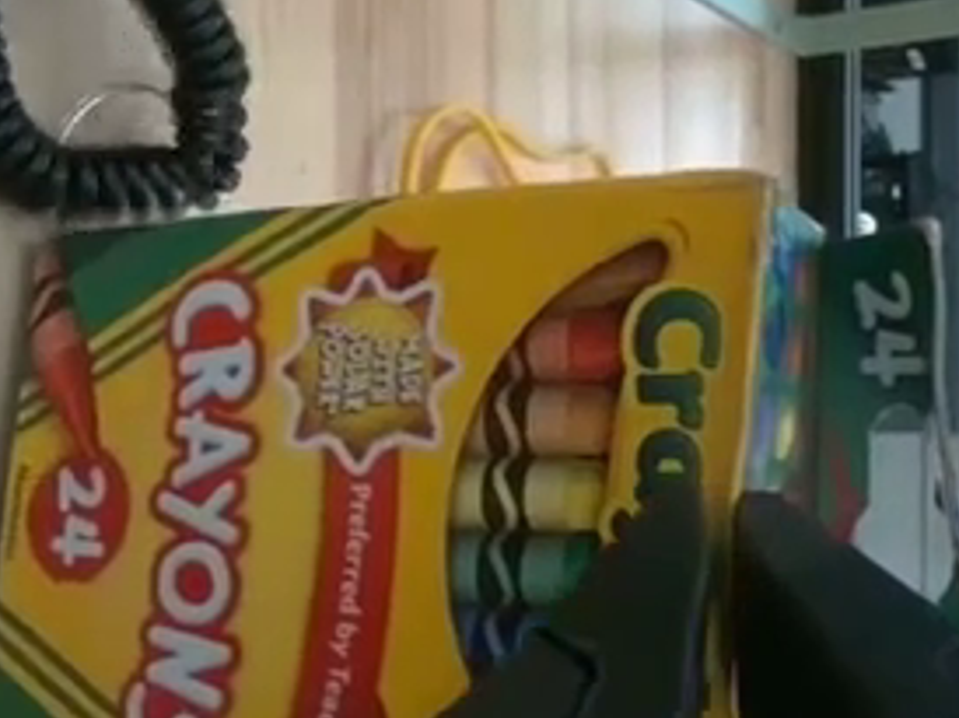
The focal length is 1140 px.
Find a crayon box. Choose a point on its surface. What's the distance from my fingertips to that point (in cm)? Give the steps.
Where the fingertips would meet: pixel (733, 534), depth: about 10.9 cm
Crayon box: pixel (365, 390), depth: about 12.2 cm
Forward = object depth - fingertip depth = 12.2 - 10.9 = 1.3 cm
Right of the fingertips: about -3.8 cm
Down from the fingertips: about -1.3 cm
Total distance = sqrt(forward^2 + right^2 + down^2) = sqrt(1.3^2 + (-3.8)^2 + (-1.3)^2) = 4.2 cm
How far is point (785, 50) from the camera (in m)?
0.440
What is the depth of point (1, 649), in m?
0.132
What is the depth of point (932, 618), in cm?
7.7
